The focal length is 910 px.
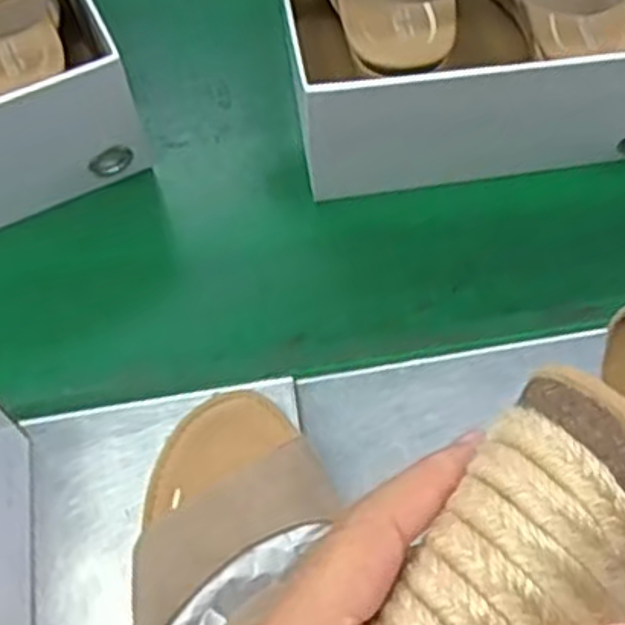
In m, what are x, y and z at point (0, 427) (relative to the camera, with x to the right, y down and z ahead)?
(-0.144, 0.052, 0.454)

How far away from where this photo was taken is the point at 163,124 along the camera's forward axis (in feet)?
1.97

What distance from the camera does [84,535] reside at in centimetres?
48.6

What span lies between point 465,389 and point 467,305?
2.42 inches

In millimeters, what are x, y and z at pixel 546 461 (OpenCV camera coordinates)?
(54, 34, 209)

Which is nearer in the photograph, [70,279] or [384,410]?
[384,410]

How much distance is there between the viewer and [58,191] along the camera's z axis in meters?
0.56

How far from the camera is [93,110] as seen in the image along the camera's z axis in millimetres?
536

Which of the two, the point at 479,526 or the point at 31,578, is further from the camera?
the point at 31,578

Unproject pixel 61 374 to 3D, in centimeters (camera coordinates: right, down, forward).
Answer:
(-13.8, 3.3, 53.7)

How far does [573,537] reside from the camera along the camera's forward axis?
0.660 ft

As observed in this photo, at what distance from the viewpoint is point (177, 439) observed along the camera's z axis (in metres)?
0.45

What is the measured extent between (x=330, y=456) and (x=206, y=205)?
182 millimetres

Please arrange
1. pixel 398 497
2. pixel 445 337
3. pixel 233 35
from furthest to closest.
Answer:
pixel 233 35 > pixel 445 337 > pixel 398 497

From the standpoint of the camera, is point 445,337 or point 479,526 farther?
point 445,337

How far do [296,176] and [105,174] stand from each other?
0.379 feet

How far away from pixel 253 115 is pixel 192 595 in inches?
12.68

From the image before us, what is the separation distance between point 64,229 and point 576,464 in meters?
0.44

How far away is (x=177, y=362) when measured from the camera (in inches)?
21.20

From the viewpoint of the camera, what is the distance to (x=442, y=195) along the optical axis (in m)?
0.58

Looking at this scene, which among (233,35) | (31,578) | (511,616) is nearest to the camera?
(511,616)

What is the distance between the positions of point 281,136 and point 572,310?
0.717 feet

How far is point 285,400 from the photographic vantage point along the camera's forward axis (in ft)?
1.64
